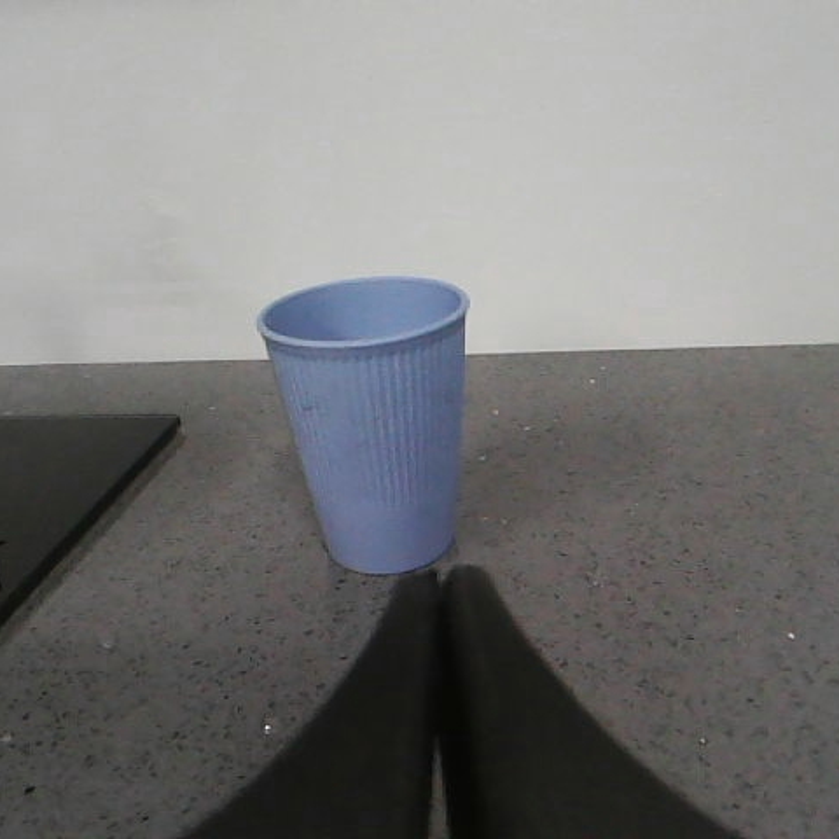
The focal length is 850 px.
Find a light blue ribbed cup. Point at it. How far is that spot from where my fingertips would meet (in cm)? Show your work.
Where the fingertips would meet: at (453, 633), depth ≈ 11.7 cm
Light blue ribbed cup: at (366, 350), depth ≈ 29.6 cm
Forward = object depth - fingertip depth = 29.6 - 11.7 = 17.9 cm
Right of the fingertips ≈ -2.9 cm
Down from the fingertips ≈ -4.9 cm
Total distance = √(forward² + right² + down²) = √(17.9² + (-2.9)² + (-4.9)²) = 18.8 cm
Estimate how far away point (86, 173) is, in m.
0.55
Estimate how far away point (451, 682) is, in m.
0.09
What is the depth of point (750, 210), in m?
0.52
